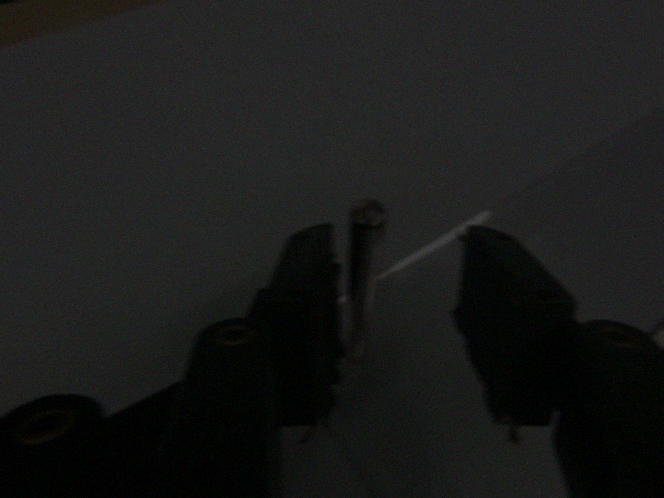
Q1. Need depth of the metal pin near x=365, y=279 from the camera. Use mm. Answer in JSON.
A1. {"estimate_mm": 94}

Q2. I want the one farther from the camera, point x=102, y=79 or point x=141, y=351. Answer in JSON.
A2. {"estimate": "point x=102, y=79"}

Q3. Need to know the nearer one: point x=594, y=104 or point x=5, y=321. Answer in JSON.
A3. {"estimate": "point x=5, y=321"}

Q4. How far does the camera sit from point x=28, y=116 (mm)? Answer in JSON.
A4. {"estimate_mm": 182}

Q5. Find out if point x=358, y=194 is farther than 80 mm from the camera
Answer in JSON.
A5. {"estimate": true}

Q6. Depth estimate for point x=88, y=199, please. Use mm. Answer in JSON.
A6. {"estimate_mm": 162}

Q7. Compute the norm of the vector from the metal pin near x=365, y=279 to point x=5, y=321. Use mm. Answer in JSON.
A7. {"estimate_mm": 115}

